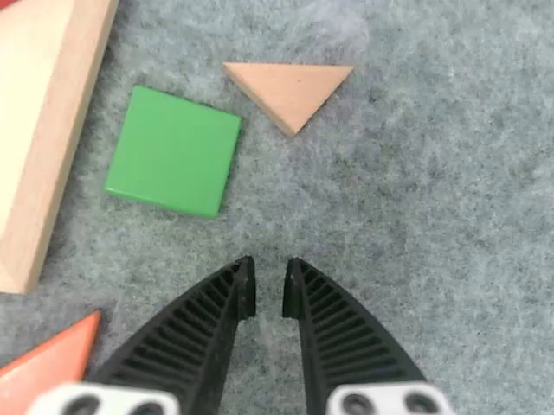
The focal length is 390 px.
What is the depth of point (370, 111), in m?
0.15
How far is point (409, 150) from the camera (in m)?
0.15
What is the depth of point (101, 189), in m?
0.12
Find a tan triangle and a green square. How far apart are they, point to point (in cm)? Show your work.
Tan triangle: at (290, 92), depth ≈ 13.3 cm
Green square: at (174, 151), depth ≈ 12.0 cm
Gap in the image plane ≈ 4.2 cm
Depth gap = 13.3 - 12.0 = 1.3 cm
Total distance = √(gap in the image plane² + depth gap²) = √(4.2² + 1.3²) = 4.4 cm
